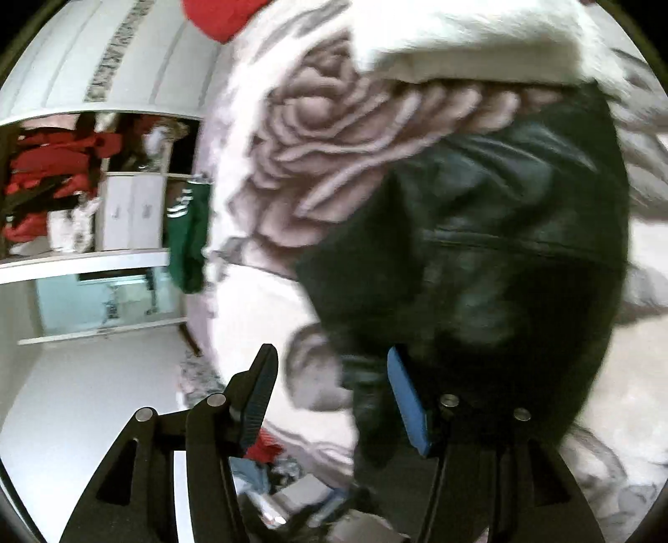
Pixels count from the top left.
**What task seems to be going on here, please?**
Handling or folding clothes

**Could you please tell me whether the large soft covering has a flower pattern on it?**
Yes, it does.

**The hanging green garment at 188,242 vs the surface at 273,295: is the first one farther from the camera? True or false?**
True.

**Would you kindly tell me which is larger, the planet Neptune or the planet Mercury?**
Neptune is larger.

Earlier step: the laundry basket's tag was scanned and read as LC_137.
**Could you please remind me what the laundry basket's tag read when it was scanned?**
LC_137

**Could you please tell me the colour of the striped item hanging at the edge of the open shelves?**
The hanging item is green with white stripes.

